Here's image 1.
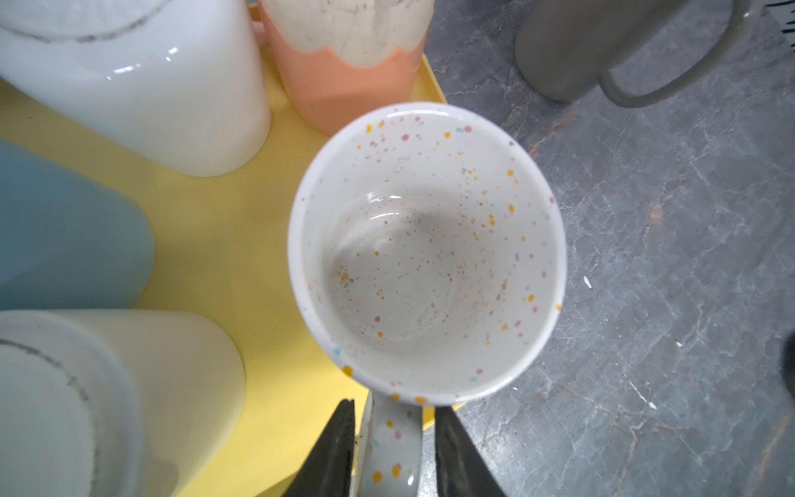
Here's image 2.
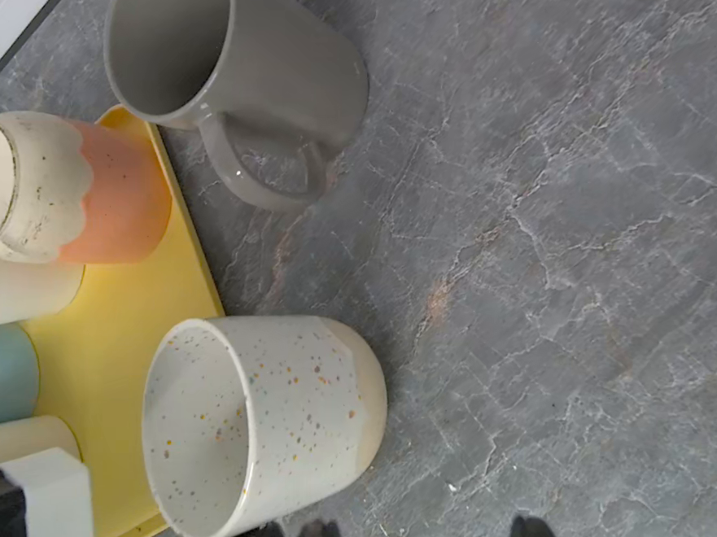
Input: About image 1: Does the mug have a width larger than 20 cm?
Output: No.
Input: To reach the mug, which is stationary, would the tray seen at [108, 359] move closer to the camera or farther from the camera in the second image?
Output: closer
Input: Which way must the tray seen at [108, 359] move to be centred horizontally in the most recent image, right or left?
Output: right
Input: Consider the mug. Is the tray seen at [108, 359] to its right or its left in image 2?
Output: left
